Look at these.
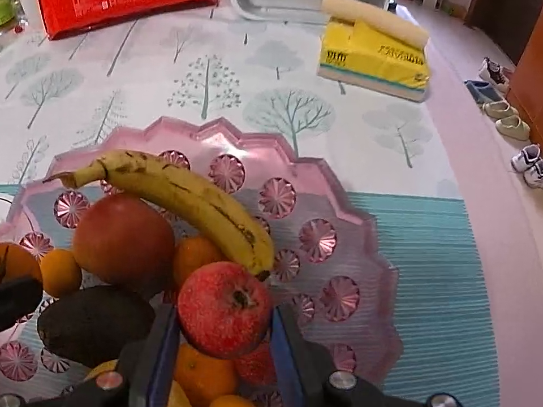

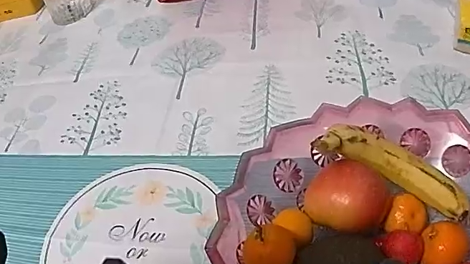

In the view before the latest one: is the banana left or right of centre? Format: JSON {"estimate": "left"}
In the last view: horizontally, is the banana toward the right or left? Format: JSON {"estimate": "right"}
